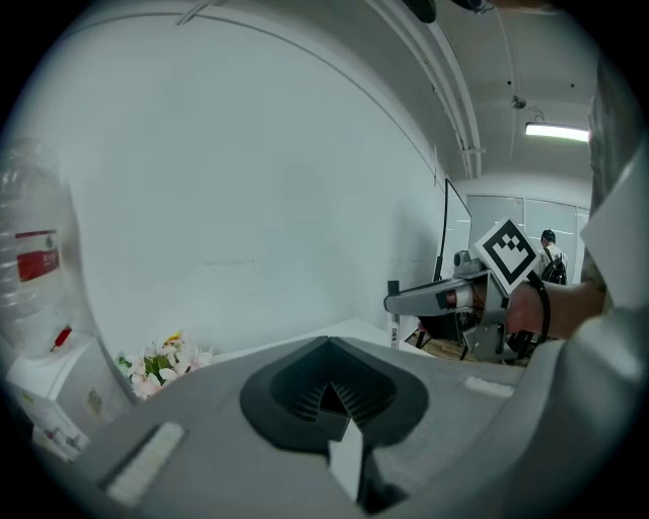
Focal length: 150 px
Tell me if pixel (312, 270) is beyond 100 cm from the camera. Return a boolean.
false

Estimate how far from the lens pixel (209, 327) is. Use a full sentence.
The distance between the lens and pixel (209, 327) is 40.6 cm.

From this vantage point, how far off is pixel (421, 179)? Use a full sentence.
Seen from the camera, pixel (421, 179) lies at a depth of 122.3 cm.

